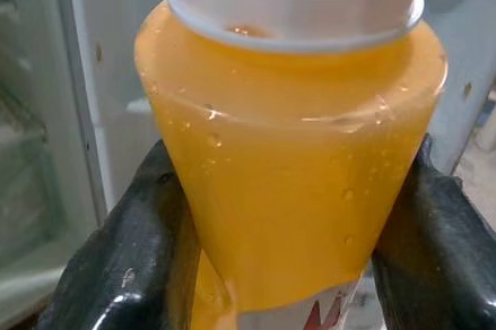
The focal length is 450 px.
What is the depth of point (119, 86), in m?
0.431
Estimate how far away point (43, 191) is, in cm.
69.7
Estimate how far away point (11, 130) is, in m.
0.609
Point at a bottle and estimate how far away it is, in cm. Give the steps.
Pixel: (292, 66)
Edges: (171, 156), (428, 120)
Apparent span = √((428 − 171)² + (156 − 120)²) = 260 px
Actual span ≈ 3.8 cm
Distance = focal length × actual span ÷ apparent span = 450 × 3.8 ÷ 260 = 6.6 cm
